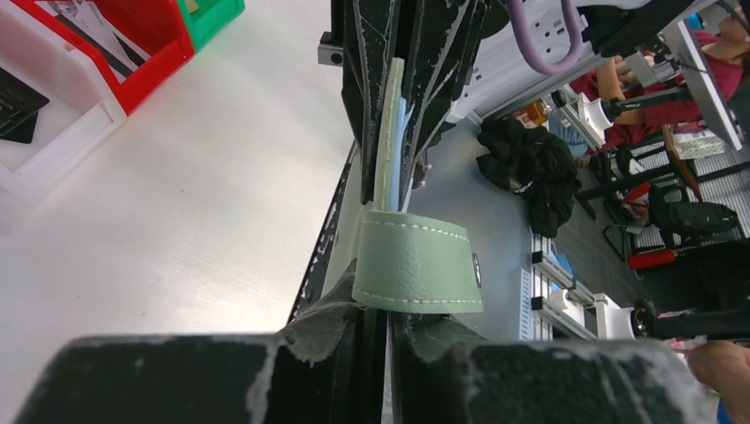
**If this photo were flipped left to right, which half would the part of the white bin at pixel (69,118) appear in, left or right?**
right

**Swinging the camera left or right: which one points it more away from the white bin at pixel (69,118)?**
right

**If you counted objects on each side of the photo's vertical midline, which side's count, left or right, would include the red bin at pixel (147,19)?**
left

